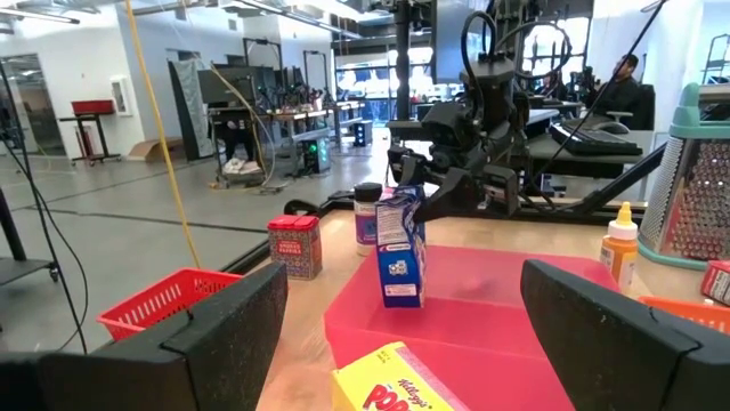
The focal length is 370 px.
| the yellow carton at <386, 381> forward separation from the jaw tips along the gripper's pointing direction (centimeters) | 3.1 |
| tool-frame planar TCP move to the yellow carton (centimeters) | left: 0.2, down: 7.3 |
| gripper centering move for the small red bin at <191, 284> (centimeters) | left: 21.6, down: 17.2 |
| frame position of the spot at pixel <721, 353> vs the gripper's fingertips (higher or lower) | lower |
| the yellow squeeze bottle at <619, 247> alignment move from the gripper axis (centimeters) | right: 27.1, down: 12.5 |
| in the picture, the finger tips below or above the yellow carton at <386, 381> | above |
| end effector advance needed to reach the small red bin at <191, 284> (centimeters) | 27.3 |
